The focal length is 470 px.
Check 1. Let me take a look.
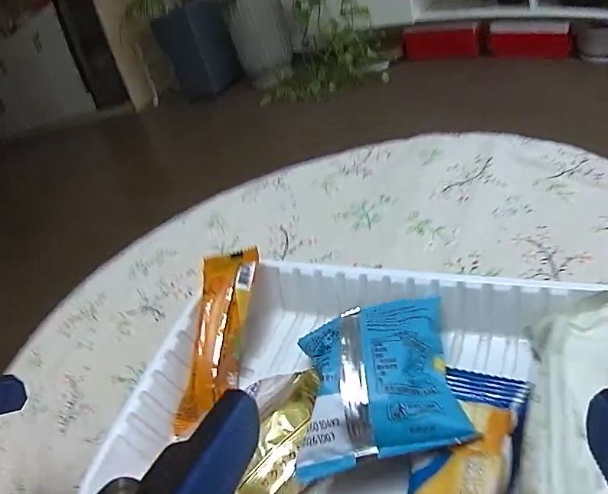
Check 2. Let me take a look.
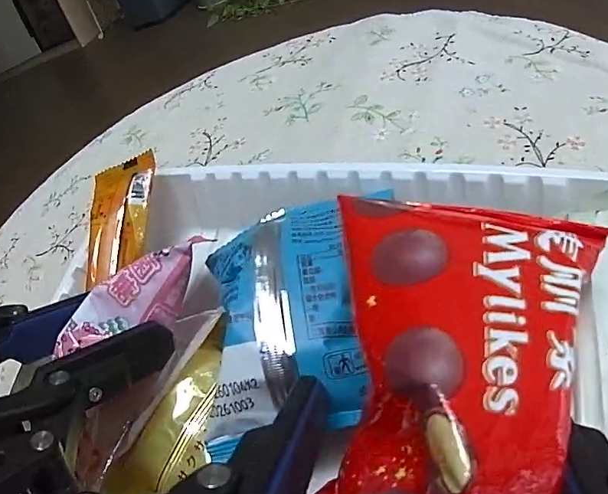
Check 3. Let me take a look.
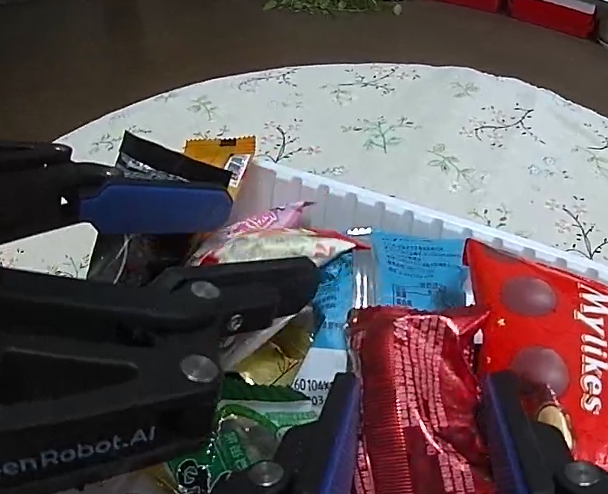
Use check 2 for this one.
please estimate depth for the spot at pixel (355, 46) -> It's roughly 0.311 m from the lens.
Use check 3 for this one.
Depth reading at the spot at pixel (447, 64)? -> Its depth is about 1.361 m.
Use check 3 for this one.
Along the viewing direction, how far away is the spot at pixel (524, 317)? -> The spot at pixel (524, 317) sits about 0.118 m away.
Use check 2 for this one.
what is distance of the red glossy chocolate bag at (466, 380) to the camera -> 0.078 m or so.
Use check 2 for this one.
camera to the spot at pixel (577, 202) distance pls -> 0.153 m or so.
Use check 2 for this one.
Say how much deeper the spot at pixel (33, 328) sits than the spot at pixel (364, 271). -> Close to 0.056 m.
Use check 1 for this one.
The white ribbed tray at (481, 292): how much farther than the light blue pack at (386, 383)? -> Estimated 0.048 m.
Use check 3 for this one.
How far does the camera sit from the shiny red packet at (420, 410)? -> Looks like 0.104 m.
